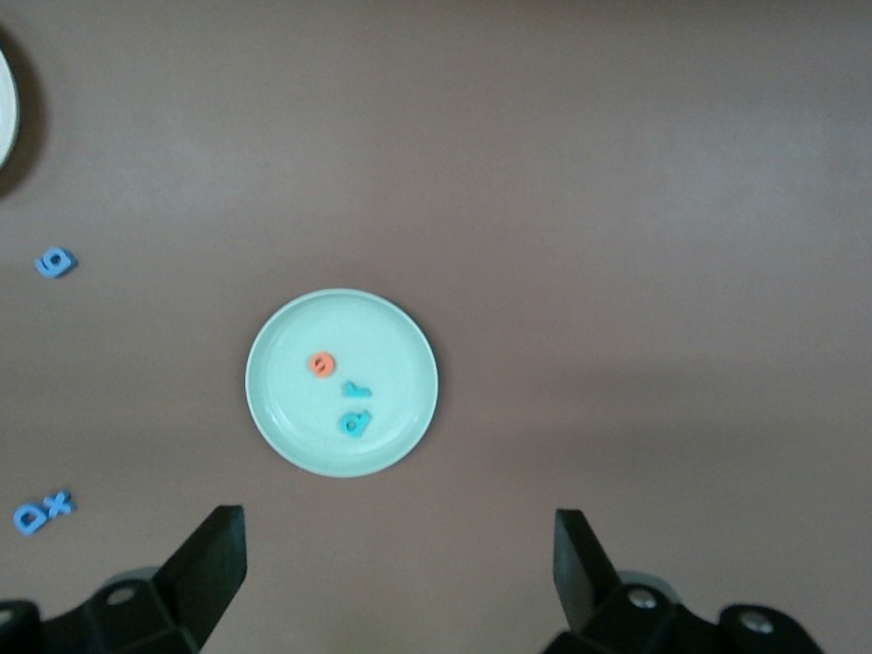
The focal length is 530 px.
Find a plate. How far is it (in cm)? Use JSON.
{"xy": [341, 371], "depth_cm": 56.4}
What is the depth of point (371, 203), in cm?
54.4
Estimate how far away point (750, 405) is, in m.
0.59
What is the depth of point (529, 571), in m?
0.61
